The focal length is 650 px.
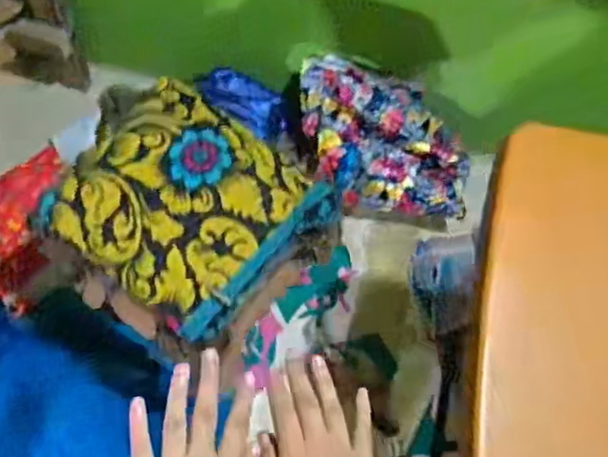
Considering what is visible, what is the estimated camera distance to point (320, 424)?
491mm

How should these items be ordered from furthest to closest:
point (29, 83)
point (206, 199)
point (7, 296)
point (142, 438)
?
point (29, 83) → point (7, 296) → point (206, 199) → point (142, 438)

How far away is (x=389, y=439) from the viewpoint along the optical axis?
1237mm

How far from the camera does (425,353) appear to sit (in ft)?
4.19

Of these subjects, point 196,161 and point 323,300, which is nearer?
point 196,161

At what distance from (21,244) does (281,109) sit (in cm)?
59.0

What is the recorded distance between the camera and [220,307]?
756 mm

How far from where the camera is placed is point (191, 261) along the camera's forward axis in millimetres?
758

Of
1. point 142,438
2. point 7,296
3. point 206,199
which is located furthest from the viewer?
point 7,296

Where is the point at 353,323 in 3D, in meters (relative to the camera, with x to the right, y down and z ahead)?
(0.094, 0.186, 1.291)

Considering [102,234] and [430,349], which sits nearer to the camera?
[102,234]

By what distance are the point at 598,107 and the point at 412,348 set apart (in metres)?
0.59

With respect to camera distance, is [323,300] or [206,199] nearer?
[206,199]

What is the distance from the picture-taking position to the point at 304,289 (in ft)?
4.20

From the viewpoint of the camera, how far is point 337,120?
123.2 cm

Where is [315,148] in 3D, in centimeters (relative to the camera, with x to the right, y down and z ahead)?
(2.1, -15.4, 126.4)

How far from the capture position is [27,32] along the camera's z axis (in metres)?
1.15

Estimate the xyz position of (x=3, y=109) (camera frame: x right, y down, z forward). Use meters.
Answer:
(-0.660, -0.259, 1.391)

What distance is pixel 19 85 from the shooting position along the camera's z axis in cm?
140.7

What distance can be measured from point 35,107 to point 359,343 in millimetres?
889

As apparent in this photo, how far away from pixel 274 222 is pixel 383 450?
64.7 centimetres

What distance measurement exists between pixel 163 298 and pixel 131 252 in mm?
68

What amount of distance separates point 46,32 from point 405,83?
683 mm
